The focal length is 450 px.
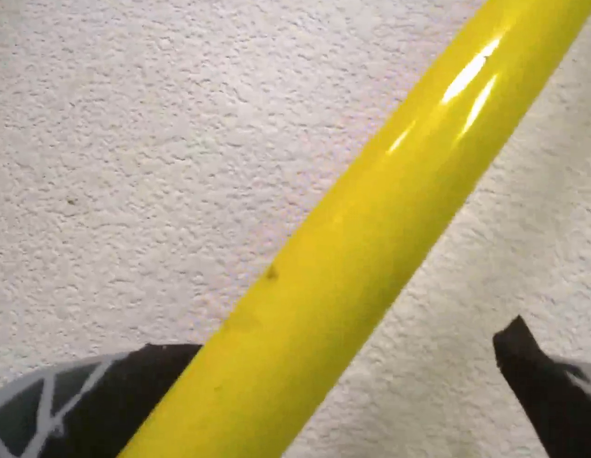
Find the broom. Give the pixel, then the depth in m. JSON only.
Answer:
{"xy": [405, 176], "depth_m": 0.077}

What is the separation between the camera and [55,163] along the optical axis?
181mm

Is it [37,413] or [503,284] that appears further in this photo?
[503,284]

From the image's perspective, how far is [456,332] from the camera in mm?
141

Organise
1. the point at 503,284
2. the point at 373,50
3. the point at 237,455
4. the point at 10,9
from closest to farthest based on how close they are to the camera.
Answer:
the point at 237,455 < the point at 503,284 < the point at 373,50 < the point at 10,9

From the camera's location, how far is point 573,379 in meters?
0.076

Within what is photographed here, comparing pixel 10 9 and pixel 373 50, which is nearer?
pixel 373 50

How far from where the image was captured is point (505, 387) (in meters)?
0.135

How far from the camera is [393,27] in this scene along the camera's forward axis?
16.3 centimetres

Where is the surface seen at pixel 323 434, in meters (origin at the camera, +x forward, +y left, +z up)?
(0.144, -0.008, -0.067)

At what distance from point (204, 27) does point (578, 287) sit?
0.555 feet

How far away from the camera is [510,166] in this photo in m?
0.146

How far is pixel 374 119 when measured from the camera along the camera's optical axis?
15.8 centimetres

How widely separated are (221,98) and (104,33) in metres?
0.065

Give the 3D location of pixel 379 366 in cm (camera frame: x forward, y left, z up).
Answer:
(14.4, -2.7, -4.5)

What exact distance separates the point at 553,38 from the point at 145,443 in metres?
0.109

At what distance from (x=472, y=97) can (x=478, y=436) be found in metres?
0.109

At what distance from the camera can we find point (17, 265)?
0.177 metres
